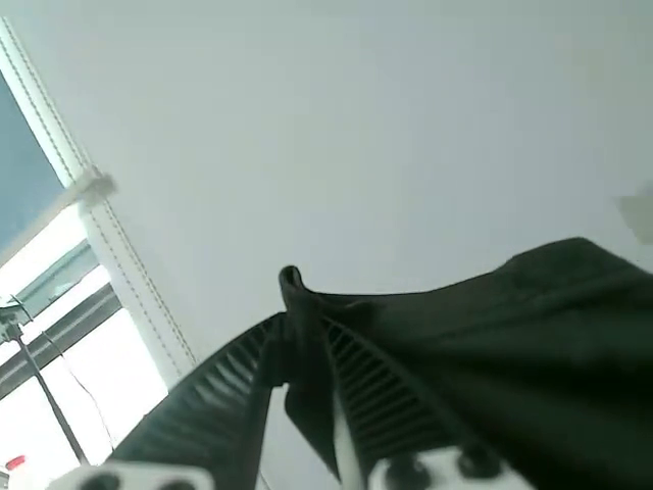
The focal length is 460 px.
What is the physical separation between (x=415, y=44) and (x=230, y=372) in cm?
41.0

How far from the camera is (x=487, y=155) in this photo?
1.357 ft

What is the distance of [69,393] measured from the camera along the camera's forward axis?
0.842 m

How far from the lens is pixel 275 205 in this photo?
1.678 ft

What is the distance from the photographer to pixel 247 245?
0.531 meters

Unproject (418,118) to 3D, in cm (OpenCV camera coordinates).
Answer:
(8.9, -12.1, 43.8)

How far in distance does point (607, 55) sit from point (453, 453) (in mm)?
405

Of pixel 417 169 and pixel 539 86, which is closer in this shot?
pixel 539 86

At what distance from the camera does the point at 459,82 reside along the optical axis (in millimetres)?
420

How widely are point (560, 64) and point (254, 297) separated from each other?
378 mm

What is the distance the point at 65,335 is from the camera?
89.6cm

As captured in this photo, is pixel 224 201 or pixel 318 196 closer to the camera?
pixel 318 196

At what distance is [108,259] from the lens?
0.605 m

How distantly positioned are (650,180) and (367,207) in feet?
0.777

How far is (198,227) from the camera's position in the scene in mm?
559

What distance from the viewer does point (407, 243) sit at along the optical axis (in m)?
0.450

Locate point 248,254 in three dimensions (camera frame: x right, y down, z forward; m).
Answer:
(-0.088, 0.010, 0.531)

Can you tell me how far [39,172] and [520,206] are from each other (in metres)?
0.808

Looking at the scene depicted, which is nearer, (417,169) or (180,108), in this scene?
(417,169)

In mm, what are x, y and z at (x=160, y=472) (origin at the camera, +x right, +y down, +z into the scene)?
(-26, 35, 72)

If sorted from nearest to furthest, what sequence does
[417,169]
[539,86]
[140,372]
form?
[539,86] < [417,169] < [140,372]

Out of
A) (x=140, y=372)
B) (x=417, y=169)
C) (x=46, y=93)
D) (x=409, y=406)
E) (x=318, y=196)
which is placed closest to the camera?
(x=409, y=406)

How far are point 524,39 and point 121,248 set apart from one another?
51.4cm
